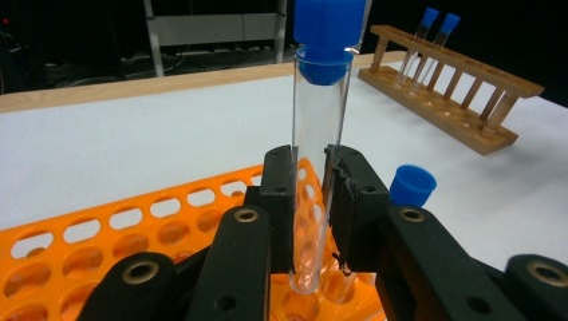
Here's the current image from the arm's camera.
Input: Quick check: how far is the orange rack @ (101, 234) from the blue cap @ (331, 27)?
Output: 16.6cm.
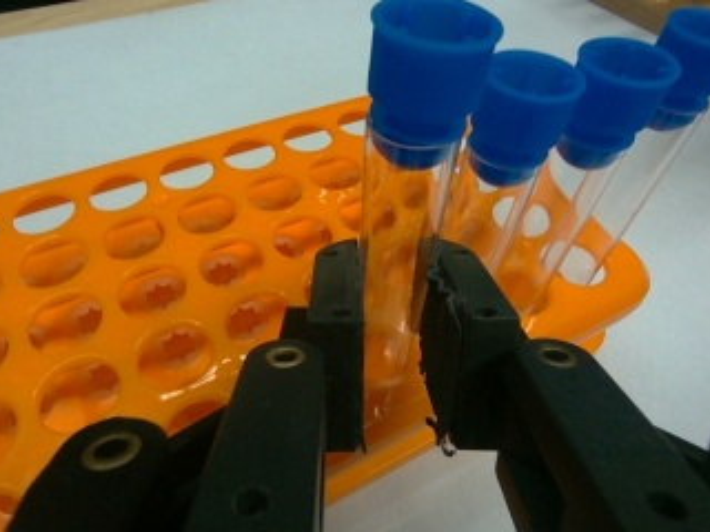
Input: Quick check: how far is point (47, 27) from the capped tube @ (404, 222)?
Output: 42.8cm.
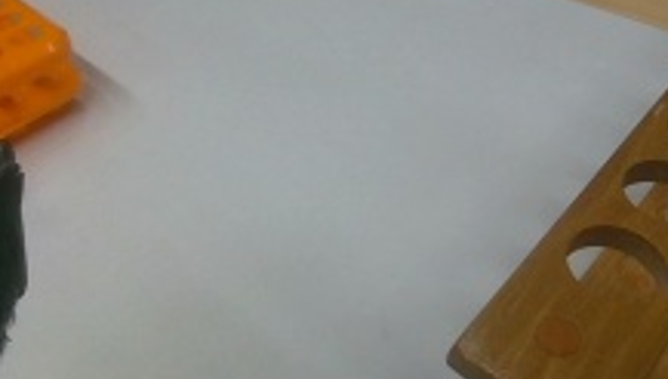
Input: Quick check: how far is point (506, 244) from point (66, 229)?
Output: 19.2cm.
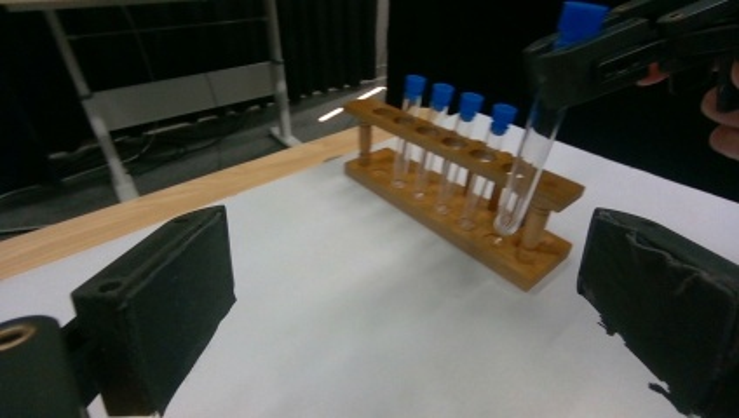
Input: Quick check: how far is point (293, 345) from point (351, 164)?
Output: 23.2cm.
